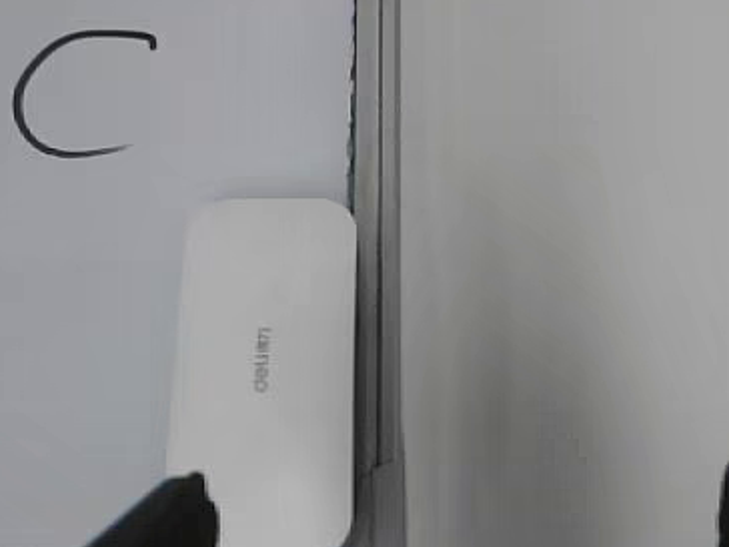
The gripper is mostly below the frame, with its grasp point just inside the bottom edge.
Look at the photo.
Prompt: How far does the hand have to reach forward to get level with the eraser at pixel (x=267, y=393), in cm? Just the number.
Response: 20

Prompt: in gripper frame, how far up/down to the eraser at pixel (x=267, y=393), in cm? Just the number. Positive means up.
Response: -9

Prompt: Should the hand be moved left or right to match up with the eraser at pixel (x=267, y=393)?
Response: left

